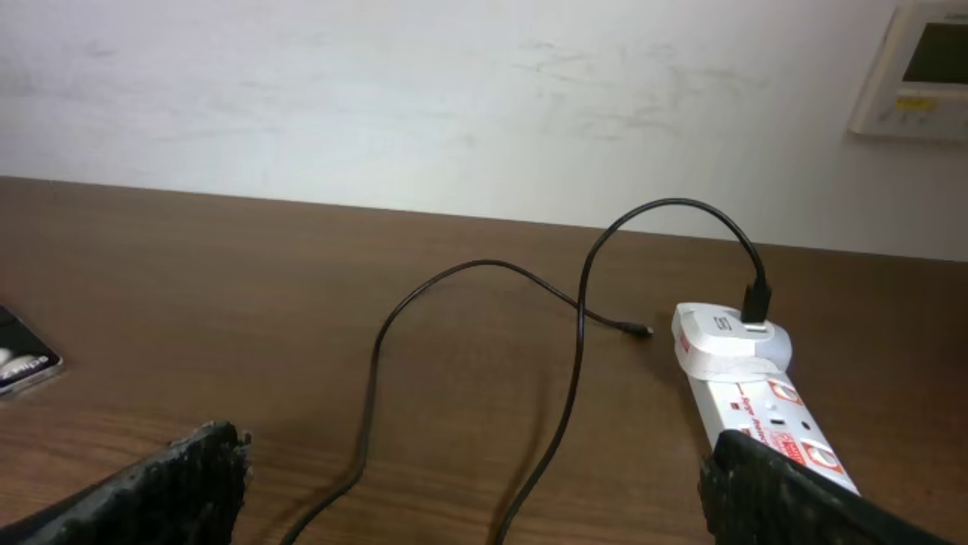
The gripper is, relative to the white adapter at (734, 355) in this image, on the left.
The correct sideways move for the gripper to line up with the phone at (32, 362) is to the left.
